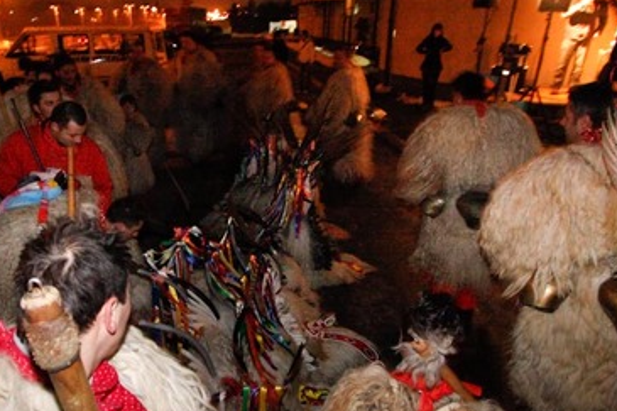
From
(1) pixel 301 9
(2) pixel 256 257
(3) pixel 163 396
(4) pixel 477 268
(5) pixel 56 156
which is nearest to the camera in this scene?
(3) pixel 163 396

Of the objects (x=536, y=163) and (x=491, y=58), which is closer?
(x=536, y=163)

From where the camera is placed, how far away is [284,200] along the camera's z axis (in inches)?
160

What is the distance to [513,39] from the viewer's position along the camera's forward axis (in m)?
13.9

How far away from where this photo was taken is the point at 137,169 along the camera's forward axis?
7.03m

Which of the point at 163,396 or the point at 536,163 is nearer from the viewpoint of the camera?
the point at 163,396

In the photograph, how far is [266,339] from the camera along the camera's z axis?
105 inches

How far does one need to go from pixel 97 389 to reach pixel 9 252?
1.31 metres

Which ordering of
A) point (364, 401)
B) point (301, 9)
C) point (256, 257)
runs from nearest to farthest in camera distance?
point (364, 401), point (256, 257), point (301, 9)

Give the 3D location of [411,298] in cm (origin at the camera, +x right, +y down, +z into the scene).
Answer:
(105, 98, 508)

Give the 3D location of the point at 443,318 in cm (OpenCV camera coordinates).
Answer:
(48, 41, 178)

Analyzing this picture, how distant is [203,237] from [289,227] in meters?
1.35

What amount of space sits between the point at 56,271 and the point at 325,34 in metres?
42.7

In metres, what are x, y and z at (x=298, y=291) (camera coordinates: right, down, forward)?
(-0.09, 0.63, 3.42)

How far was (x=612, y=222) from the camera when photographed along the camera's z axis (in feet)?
8.63

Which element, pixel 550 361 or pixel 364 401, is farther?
pixel 550 361

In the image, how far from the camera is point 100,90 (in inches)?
242

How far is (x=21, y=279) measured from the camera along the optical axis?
1173 millimetres

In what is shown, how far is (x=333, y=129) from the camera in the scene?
6.88 metres

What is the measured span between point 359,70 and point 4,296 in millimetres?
6910

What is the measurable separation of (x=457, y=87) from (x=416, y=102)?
11110mm

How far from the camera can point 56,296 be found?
86 cm

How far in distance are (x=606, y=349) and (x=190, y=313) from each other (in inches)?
90.5
